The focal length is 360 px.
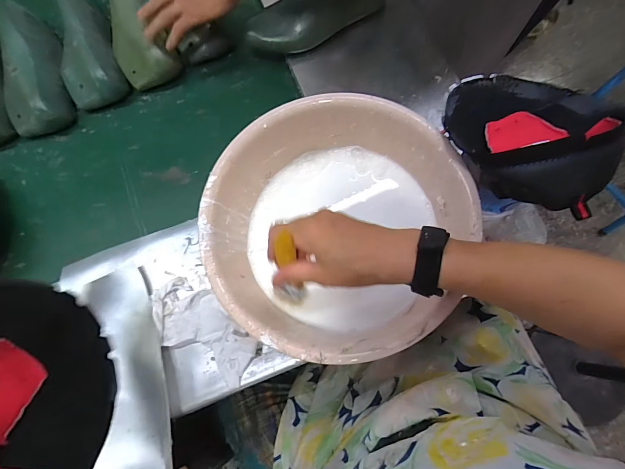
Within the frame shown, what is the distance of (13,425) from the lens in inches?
13.00

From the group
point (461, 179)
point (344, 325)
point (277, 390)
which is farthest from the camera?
point (277, 390)

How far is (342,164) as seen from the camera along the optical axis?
1.673 feet

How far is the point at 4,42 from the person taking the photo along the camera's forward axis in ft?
2.14

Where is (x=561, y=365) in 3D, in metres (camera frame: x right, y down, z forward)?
(0.798, 0.419, 1.071)

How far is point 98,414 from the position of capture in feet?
1.20

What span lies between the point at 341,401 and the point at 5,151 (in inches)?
27.95

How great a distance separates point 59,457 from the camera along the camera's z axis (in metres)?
0.33

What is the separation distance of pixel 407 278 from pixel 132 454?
0.42 m

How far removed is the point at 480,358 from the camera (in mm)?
476

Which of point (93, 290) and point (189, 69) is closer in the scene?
point (93, 290)

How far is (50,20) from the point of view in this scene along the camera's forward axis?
2.512ft

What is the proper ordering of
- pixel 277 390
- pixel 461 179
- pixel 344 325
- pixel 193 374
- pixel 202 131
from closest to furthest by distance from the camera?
pixel 461 179 → pixel 344 325 → pixel 193 374 → pixel 277 390 → pixel 202 131

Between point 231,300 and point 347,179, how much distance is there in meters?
0.23

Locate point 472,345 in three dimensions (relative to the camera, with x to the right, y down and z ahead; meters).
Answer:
(0.228, 0.157, 0.489)

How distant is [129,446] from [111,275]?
0.22m

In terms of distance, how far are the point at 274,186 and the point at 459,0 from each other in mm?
455

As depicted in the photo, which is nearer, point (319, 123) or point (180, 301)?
point (319, 123)

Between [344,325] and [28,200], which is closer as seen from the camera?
[344,325]

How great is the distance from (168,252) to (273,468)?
0.33 m

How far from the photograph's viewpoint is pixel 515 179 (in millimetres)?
331

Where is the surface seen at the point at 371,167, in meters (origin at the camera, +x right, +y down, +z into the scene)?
(0.085, -0.095, 0.501)

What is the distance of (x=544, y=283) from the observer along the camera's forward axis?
26.8cm
